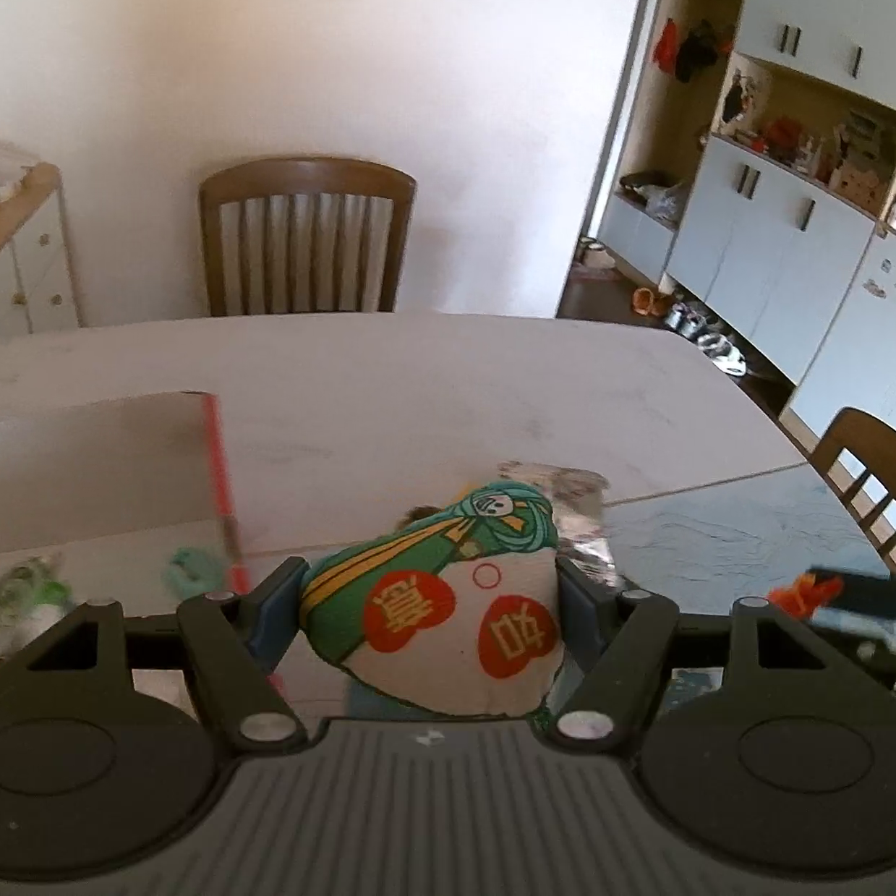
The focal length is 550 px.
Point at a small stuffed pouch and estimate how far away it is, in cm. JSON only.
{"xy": [441, 607], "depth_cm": 11.9}
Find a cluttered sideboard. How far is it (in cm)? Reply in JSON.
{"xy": [0, 246], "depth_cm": 49.0}
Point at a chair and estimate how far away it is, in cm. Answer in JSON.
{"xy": [307, 235], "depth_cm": 93.5}
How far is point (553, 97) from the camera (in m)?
0.881
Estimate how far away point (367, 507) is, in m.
0.349
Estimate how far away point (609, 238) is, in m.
2.501
